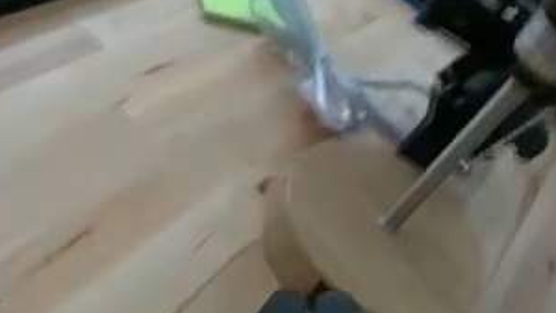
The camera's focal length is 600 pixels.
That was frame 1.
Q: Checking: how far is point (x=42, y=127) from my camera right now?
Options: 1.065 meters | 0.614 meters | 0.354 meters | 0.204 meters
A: 0.354 meters
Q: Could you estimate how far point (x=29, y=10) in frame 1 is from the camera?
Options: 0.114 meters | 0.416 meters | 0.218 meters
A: 0.416 meters
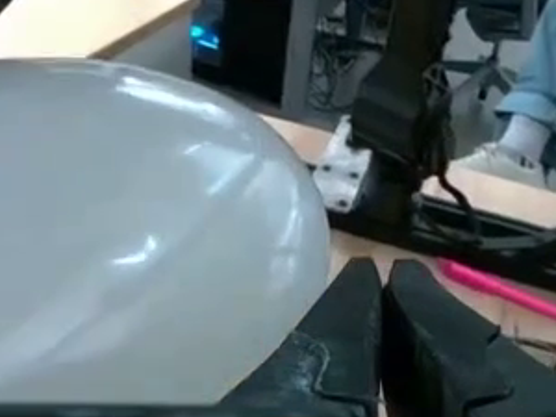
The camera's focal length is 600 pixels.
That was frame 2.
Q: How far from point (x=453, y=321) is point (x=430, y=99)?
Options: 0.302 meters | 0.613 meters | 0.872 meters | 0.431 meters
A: 0.431 meters
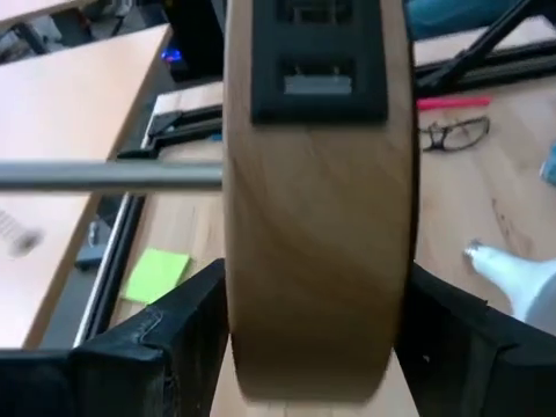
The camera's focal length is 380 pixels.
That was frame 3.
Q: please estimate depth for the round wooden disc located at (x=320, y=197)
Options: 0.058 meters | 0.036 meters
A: 0.058 meters
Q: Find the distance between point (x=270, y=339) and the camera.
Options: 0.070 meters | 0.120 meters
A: 0.070 meters
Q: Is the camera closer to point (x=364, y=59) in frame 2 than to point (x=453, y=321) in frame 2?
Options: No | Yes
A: No
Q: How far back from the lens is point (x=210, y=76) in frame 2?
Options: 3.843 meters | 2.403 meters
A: 2.403 meters
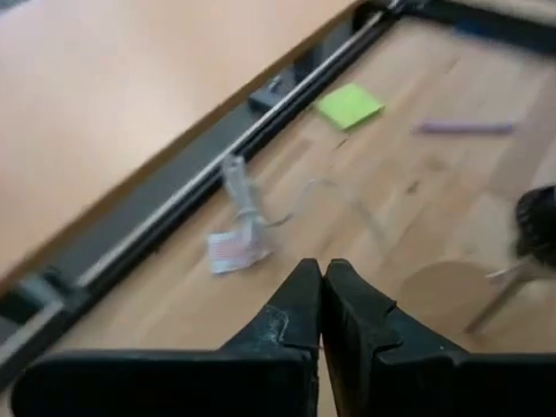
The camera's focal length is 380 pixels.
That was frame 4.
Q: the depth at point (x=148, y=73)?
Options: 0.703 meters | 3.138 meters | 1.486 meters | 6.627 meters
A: 0.703 meters
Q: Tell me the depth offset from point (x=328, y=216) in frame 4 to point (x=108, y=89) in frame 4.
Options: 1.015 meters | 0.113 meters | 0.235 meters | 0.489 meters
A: 0.235 meters
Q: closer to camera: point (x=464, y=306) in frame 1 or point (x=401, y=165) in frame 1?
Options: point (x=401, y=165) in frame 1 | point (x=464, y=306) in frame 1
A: point (x=464, y=306) in frame 1
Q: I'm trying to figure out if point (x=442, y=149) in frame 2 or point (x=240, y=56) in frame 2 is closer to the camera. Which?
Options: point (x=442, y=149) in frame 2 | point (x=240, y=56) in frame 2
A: point (x=442, y=149) in frame 2
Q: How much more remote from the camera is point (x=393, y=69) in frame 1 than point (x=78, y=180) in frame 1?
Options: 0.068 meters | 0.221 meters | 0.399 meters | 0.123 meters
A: 0.221 meters
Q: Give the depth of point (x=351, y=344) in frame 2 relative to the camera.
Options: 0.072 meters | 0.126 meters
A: 0.072 meters
